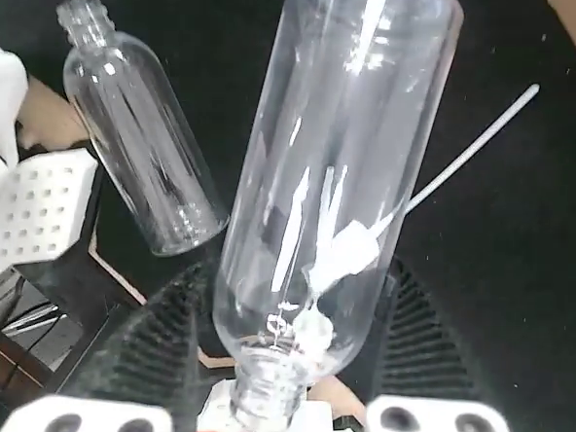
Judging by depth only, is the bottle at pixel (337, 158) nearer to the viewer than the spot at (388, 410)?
no
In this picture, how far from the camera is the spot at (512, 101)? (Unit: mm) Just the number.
206
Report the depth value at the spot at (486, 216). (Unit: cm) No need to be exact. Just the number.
23
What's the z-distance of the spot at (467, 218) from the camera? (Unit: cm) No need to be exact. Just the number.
23
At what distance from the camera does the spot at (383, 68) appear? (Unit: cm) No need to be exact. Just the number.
13
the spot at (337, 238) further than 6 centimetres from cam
yes
